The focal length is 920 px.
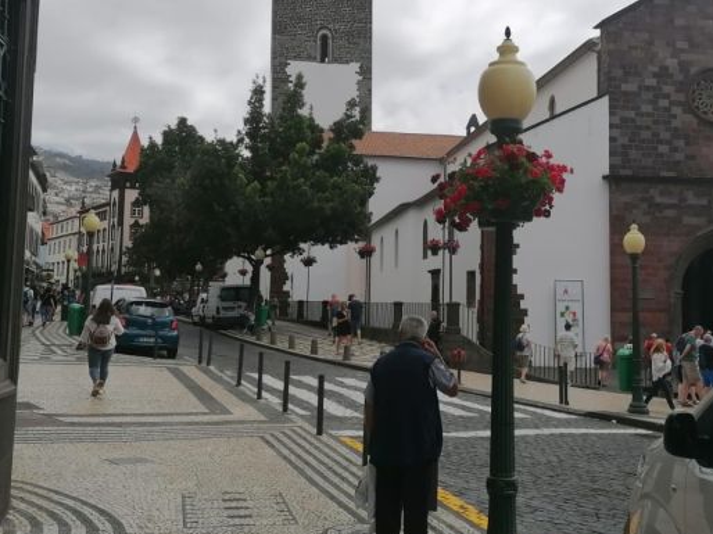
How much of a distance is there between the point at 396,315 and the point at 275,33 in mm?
31842

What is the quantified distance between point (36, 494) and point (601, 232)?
22.9 m

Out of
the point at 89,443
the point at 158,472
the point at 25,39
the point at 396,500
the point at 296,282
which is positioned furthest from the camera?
the point at 296,282

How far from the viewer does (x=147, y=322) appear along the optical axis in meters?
24.8

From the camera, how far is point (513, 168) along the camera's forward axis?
6.15 m

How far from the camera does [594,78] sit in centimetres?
3136

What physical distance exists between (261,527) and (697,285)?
88.6 feet

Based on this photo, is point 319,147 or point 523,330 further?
point 319,147

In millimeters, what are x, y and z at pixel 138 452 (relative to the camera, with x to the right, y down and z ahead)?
(-2325, 1979, 10158)

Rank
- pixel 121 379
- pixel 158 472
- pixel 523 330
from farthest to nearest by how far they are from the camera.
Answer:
pixel 523 330
pixel 121 379
pixel 158 472

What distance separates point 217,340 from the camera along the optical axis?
35037 millimetres

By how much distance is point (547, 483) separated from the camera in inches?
370

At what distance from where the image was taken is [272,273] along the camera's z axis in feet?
155

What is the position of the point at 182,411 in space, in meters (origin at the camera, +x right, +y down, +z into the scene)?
(-2.54, 2.10, 13.85)

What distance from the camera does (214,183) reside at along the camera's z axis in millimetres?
35671

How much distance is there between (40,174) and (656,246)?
59.8 meters

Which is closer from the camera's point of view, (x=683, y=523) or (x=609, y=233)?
(x=683, y=523)

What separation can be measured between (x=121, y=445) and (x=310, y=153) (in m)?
27.7

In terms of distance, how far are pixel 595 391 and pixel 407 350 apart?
708 inches

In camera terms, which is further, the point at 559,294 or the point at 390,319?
the point at 390,319

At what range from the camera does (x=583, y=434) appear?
13790mm

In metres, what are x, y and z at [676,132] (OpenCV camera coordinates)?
(10.31, -4.33, 29.06)

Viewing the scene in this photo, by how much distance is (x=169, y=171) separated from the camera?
184 feet
